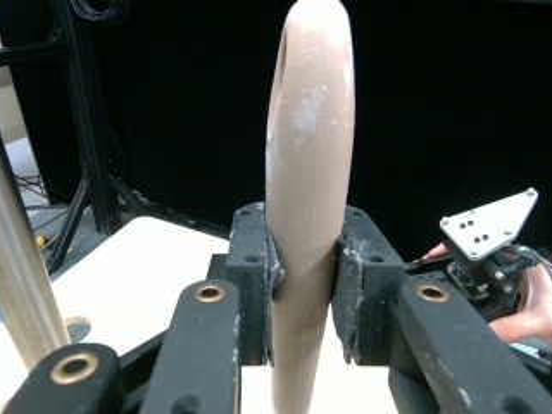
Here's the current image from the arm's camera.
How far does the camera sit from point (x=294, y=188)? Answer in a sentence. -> The distance from the camera to point (x=294, y=188) is 84 mm.
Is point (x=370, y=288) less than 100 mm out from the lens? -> Yes.
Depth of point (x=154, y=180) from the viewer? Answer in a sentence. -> Point (x=154, y=180) appears at a camera distance of 1461 mm.
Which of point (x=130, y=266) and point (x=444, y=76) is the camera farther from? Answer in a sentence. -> Depth comparison of point (x=130, y=266) and point (x=444, y=76): the farther is point (x=444, y=76).
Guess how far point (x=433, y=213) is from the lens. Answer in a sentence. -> The camera sees point (x=433, y=213) at a depth of 1127 mm.
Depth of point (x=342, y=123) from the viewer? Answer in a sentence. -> Point (x=342, y=123) is at a depth of 79 mm.
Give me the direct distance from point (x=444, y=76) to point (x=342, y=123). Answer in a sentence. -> The segment joining point (x=444, y=76) and point (x=342, y=123) has a length of 1004 mm.
